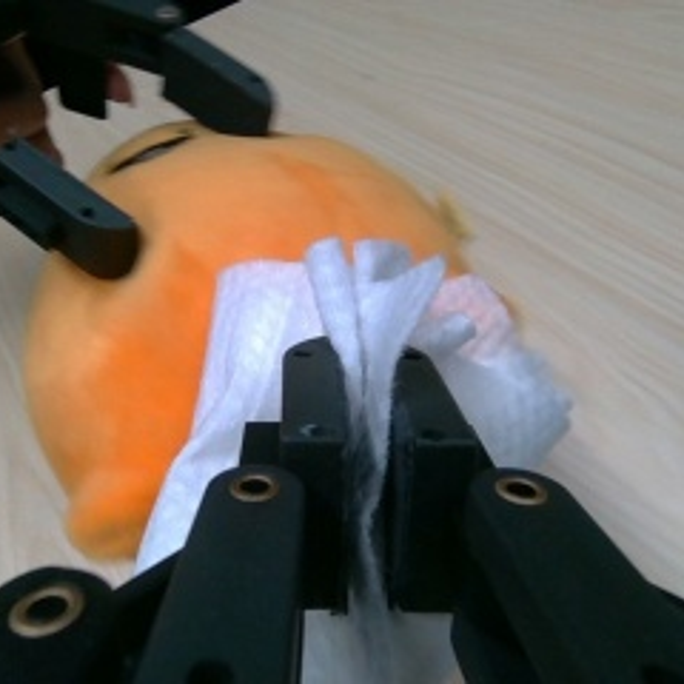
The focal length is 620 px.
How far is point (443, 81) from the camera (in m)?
0.36
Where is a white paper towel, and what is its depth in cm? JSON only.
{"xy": [377, 303], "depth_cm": 10.3}
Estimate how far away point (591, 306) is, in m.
0.23
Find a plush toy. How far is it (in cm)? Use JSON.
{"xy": [235, 200], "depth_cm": 15.0}
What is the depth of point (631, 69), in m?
0.33
